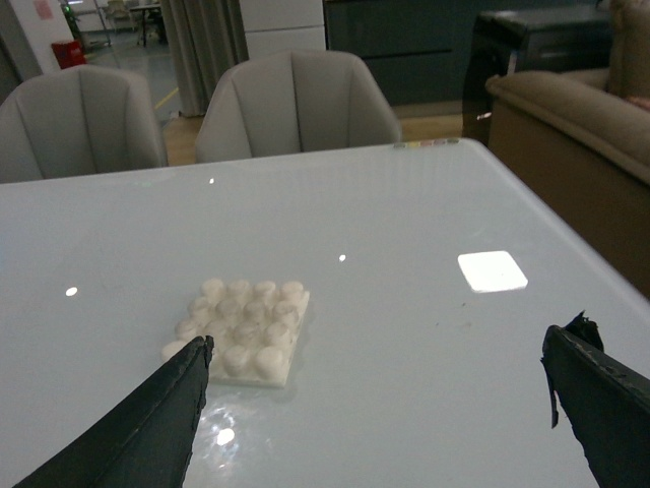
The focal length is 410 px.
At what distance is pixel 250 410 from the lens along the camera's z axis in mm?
364

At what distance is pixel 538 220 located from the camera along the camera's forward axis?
0.583m

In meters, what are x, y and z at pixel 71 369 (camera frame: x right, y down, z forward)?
(-0.258, 0.123, 0.407)

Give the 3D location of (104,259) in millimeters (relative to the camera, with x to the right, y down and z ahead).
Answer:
(-322, 16, 584)

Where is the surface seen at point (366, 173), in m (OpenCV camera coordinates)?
(0.076, -0.142, 0.760)

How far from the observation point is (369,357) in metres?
0.404

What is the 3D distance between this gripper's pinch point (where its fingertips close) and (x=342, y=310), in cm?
36.5

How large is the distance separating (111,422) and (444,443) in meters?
0.315

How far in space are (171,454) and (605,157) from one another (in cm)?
119.6

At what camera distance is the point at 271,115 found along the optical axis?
95.5cm

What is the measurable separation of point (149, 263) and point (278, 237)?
18.5 cm

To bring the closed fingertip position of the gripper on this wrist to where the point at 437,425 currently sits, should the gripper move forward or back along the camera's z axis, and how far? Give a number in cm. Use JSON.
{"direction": "forward", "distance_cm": 23.9}

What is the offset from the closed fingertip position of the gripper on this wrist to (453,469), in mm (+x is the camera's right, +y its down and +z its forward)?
(91, 147, 209)

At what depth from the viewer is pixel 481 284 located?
1.572 feet

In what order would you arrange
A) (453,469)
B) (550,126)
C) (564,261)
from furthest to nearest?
1. (550,126)
2. (564,261)
3. (453,469)

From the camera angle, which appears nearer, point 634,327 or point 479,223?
point 634,327

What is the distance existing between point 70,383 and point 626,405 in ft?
1.485

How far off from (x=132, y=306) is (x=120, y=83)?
710 mm

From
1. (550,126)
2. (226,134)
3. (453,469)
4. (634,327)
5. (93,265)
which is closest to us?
(453,469)

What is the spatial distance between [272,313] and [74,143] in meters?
0.893

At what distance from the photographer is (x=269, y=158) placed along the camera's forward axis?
847mm

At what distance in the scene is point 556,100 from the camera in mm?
1158

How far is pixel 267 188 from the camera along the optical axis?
0.740 m

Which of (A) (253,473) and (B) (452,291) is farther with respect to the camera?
(B) (452,291)

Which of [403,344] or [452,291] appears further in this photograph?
[452,291]

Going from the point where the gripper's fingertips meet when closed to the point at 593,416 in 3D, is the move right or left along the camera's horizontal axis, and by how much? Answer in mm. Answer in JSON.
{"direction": "right", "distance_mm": 48}

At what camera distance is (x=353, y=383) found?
1.245 ft
